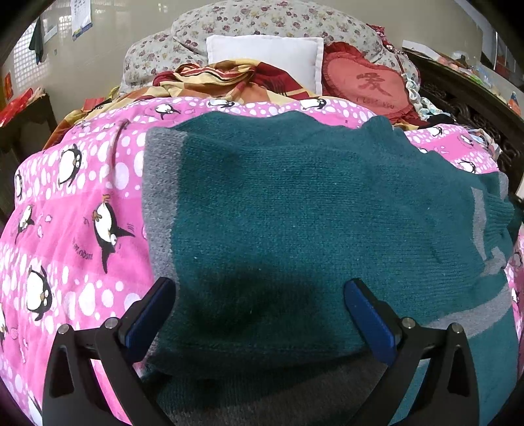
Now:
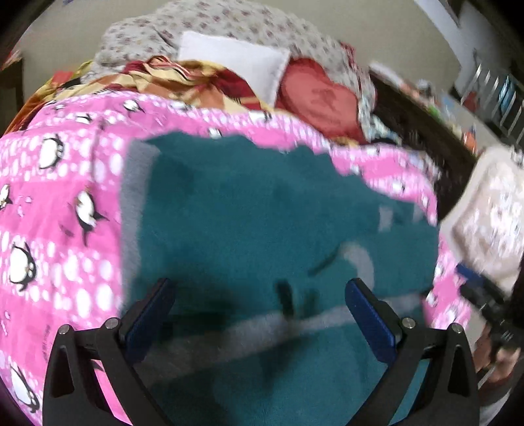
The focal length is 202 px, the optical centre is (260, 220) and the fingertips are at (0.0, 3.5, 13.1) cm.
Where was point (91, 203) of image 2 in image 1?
[110, 215]
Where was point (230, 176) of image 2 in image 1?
[294, 154]
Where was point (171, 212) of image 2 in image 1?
[215, 207]
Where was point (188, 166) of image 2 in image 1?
[234, 148]
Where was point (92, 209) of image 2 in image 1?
[111, 223]
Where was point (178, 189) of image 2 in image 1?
[222, 178]
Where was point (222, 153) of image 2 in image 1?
[278, 130]
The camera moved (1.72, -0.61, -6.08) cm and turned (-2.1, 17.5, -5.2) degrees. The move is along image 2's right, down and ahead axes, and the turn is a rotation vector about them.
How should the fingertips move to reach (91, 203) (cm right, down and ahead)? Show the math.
In image 1: (110, 215)
Lens distortion: too large to triangulate
Estimated depth ≈ 14.5 cm
Right of the camera ≈ -16.4 cm
Down from the camera ≈ -1.6 cm
From the fingertips = (right, down, depth) - fingertips = (-16.4, -1.6, 14.5) - (0.0, 3.5, 13.1) = (-16.4, -5.1, 1.4) cm
If I closed now, would that point be between the fingertips? no
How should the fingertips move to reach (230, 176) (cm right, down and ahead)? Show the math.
In image 1: (294, 154)
Lens distortion: small
Without the rotation = (294, 154) rotated by (2.1, -17.5, 5.2) degrees = (238, 147)
Shift in y = 147 - 176 = -29 px
Pixels from centre = 147 - 220 = -73 px
Depth = (focal length · move down - pixels from centre · move ahead) / shift = (202 · (-0.61) - (-73) · (-6.08)) / (-29) = (-123.22 - 443.84) / (-29) = -567.06 / (-29) = 19.6 cm
Right of the camera ≈ -3.0 cm
Down from the camera ≈ -4.4 cm
From the fingertips = (right, down, depth) - fingertips = (-3.0, -4.4, 19.6) - (0.0, 3.5, 13.1) = (-3.0, -7.9, 6.5) cm
If I closed now, would that point be between the fingertips? no
